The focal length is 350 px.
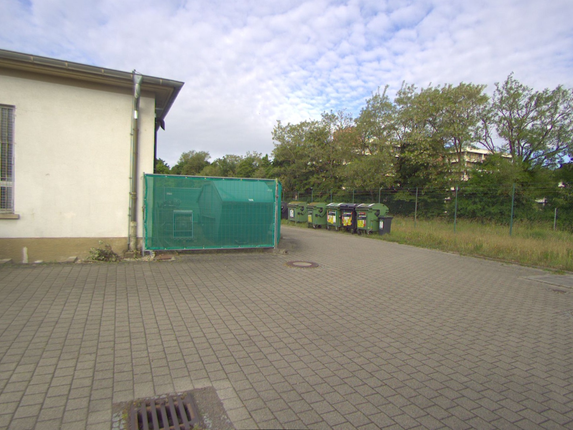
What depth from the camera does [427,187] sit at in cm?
3383

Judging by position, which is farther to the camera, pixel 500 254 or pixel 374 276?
pixel 500 254

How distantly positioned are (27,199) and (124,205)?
6.35 ft

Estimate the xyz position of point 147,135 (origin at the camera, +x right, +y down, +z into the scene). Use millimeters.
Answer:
(-3402, -1850, 8556)

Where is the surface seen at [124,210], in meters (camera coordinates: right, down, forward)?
(-3.94, -0.10, 8.47)

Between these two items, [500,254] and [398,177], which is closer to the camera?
[500,254]

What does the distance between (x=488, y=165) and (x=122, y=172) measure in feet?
89.4

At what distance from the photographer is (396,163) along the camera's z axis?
39.9 m

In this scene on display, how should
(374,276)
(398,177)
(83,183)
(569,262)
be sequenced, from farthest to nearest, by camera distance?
(398,177) → (569,262) → (83,183) → (374,276)

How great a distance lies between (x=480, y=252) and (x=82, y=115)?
1117 cm

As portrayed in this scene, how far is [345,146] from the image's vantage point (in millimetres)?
45115

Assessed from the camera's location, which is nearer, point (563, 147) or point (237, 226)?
point (237, 226)

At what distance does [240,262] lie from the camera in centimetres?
799

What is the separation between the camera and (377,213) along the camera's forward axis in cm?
1546

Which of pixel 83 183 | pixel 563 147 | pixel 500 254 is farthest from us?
pixel 563 147

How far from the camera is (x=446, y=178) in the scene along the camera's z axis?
33.6 metres

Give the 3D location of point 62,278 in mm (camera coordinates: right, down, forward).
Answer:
(-3800, 1035, 5898)

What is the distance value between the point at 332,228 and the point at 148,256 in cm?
1095

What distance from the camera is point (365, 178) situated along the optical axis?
120 feet

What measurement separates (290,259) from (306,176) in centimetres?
4871

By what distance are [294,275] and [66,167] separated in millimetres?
5655

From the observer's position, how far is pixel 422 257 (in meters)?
9.66

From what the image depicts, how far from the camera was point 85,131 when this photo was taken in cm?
801
